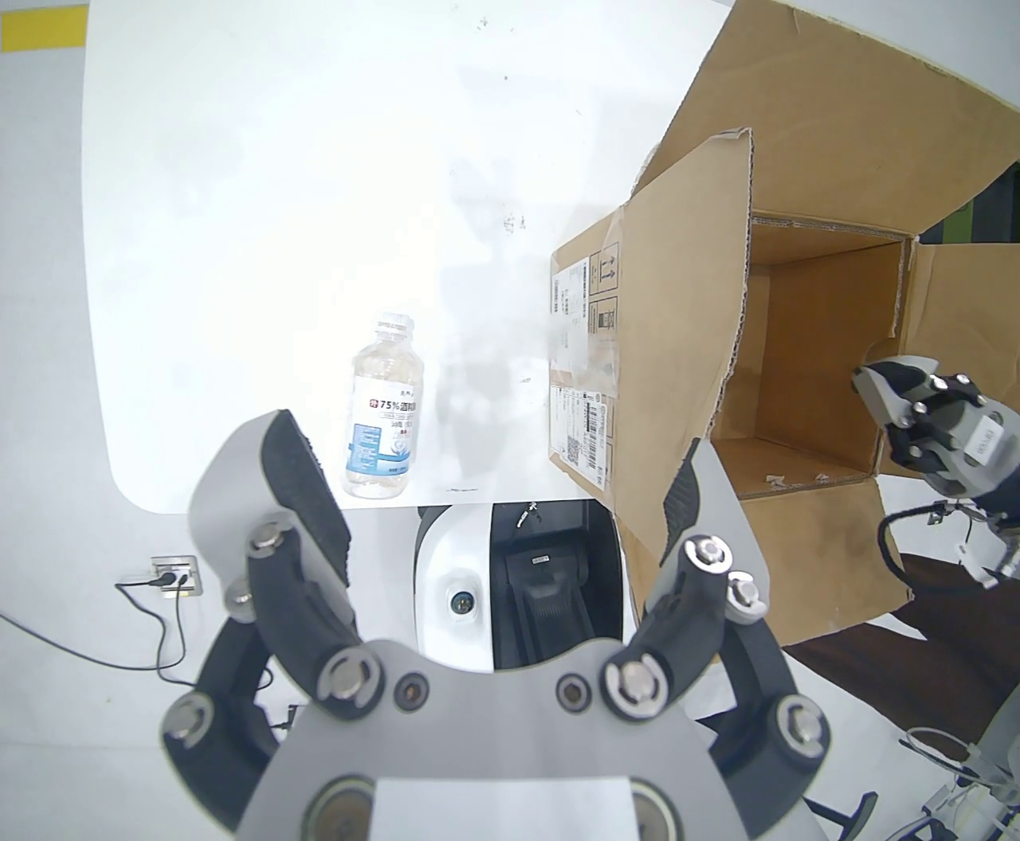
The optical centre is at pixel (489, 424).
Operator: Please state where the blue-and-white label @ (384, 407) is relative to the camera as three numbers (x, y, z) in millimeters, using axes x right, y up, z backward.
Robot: (-104, 16, -352)
